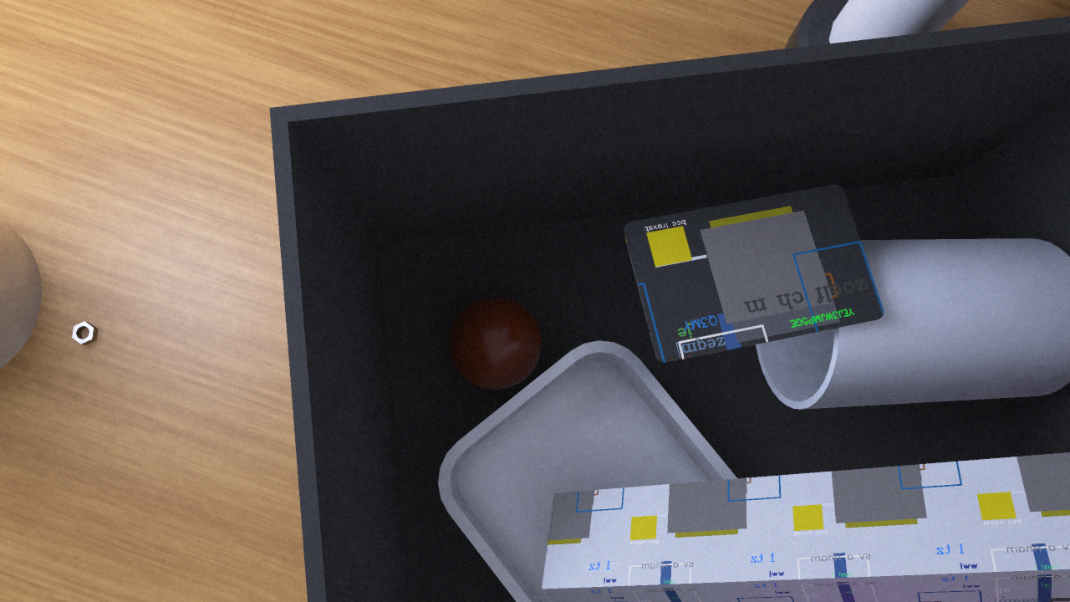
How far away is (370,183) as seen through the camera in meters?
0.35

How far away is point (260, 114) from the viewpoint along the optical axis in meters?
0.46

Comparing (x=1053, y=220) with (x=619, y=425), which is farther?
(x=619, y=425)

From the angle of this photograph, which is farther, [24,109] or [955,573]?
[24,109]

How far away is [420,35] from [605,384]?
20.4cm

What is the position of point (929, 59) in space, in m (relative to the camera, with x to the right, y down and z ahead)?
(0.130, -0.079, 0.299)

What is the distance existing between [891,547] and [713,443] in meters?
0.16

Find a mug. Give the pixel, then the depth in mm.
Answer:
(939, 329), 339 mm

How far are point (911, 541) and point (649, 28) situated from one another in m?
0.30

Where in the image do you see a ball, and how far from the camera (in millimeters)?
(495, 343), 399 millimeters

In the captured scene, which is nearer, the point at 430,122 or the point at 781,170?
the point at 430,122

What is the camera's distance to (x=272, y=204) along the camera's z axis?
0.46m

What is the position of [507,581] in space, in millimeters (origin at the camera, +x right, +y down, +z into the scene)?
(-11, 118, 381)

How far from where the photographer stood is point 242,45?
470mm

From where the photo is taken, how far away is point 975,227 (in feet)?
1.44

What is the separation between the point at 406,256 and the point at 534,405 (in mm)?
97

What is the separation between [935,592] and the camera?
10.66 inches

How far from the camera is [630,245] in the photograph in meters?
0.33

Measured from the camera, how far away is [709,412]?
17.16 inches
